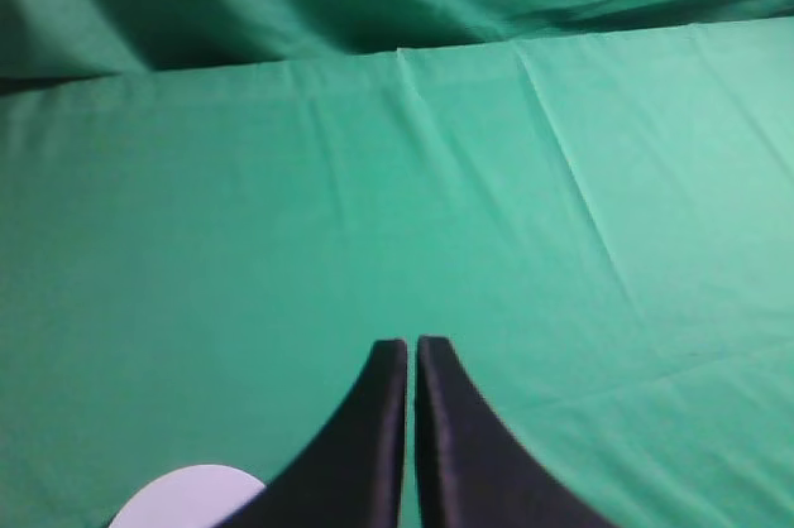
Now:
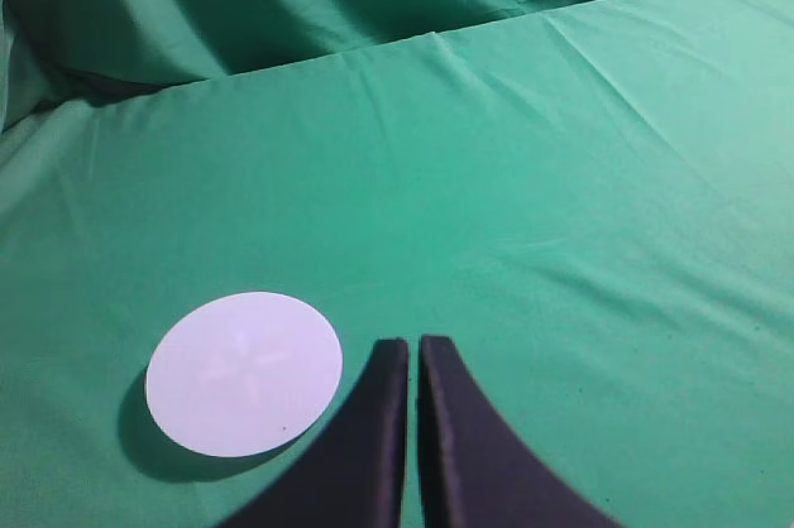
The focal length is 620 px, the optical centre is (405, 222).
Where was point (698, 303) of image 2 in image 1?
[629, 501]
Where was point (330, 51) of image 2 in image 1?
[277, 55]
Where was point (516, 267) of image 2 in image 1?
hidden
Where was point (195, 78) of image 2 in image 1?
[104, 73]
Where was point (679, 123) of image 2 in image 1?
[637, 251]
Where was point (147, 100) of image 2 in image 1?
[39, 100]
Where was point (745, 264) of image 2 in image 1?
[673, 455]
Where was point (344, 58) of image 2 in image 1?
[292, 74]
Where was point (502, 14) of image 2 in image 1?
[476, 35]
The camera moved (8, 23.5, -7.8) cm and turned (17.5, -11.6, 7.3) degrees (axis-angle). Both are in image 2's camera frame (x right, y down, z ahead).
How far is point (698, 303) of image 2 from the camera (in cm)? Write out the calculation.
Same point in image 1: (629, 501)
Lens distortion: small
Without the rotation = (629, 501) rotated by (-17.5, 11.6, -7.3) degrees = (923, 778)
Shift in y = 778 − 303 = 475 px
Pixels from centre = 778 − 222 = 556 px
Depth = (focal length × move down − pixels from centre × move ahead) / shift = (620 × 23.5 − 556 × (-7.8)) / 475 = (14570 − (-4336.8)) / 475 = 18906.8 / 475 = 39.8 cm
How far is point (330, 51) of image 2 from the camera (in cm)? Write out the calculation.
Same point in image 1: (277, 55)
Lens distortion: small
Without the rotation = (277, 55) rotated by (-17.5, 11.6, -7.3) degrees = (400, 259)
Shift in y = 259 − 51 = 208 px
Pixels from centre = 259 − 222 = 37 px
Depth = (focal length × move down − pixels from centre × move ahead) / shift = (620 × 23.5 − 37 × (-7.8)) / 208 = (14570 − (-288.6)) / 208 = 14858.6 / 208 = 71.4 cm
